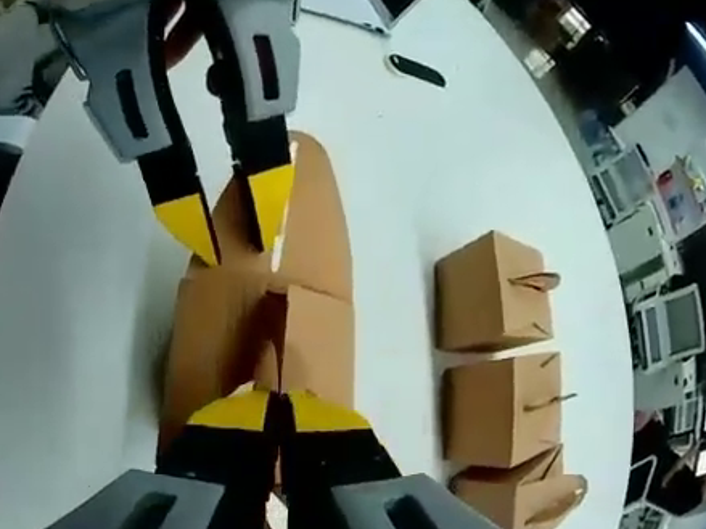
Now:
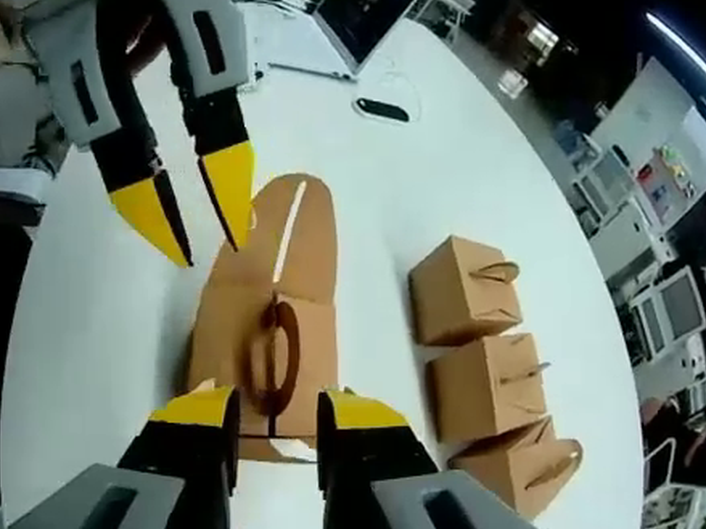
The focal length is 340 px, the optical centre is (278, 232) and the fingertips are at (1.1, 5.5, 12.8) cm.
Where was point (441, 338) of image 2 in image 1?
[466, 347]
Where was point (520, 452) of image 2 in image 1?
[528, 486]
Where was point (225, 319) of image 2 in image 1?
[217, 305]
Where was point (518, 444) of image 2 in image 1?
[528, 476]
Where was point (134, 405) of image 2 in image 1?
[105, 393]
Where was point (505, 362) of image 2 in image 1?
[532, 386]
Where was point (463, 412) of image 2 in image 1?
[477, 433]
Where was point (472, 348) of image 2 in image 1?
[498, 363]
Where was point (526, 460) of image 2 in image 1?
[532, 494]
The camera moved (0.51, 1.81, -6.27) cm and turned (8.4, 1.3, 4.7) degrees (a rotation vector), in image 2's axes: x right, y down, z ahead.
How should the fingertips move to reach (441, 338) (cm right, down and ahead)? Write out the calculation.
In image 1: (466, 347)
Lens distortion: large, but it mostly cancels out here
Corrected for the turn = (466, 347) rotated by (-8.4, -1.3, -4.7) degrees = (478, 387)
Parallax in y = 387 − 338 = 49 px
Pixels from centre = 387 − 232 = 155 px
Depth = (focal length × move down − pixels from centre × move ahead) ÷ parallax = (340 × 1.81 − 155 × (-6.27)) ÷ 49 = (615.4 − (-971.85)) ÷ 49 = 1587.25 ÷ 49 = 32.4 cm
Right of the camera ≈ 17.6 cm
Down from the camera ≈ 11.5 cm
From the fingertips = (right, down, depth) − fingertips = (17.6, 11.5, 32.4) − (1.1, 5.5, 12.8) = (16.5, 6.0, 19.6) cm
Between the fingers? no
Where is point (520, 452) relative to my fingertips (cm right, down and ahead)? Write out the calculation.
In image 1: (528, 486)
Lens distortion: too large to triangulate
Depth ≈ 19.7 cm
Right of the camera ≈ 21.8 cm
Down from the camera ≈ 19.8 cm
From the fingertips = (right, down, depth) − fingertips = (21.8, 19.8, 19.7) − (1.1, 5.5, 12.8) = (20.7, 14.3, 6.9) cm
Between the fingers? no
